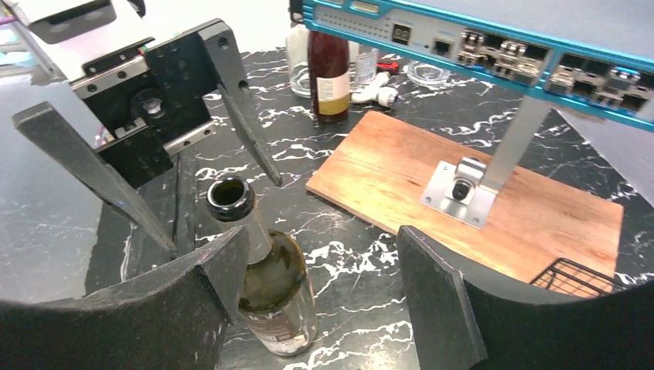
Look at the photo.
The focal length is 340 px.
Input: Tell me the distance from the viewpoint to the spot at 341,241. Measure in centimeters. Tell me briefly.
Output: The depth of the spot at 341,241 is 50.1 centimeters.
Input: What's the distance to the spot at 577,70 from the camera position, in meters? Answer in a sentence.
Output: The z-distance from the camera to the spot at 577,70 is 0.221 meters.
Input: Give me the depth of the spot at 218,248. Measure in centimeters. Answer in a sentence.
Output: The distance from the camera to the spot at 218,248 is 11.1 centimeters.
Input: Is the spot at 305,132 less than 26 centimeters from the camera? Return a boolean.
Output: False
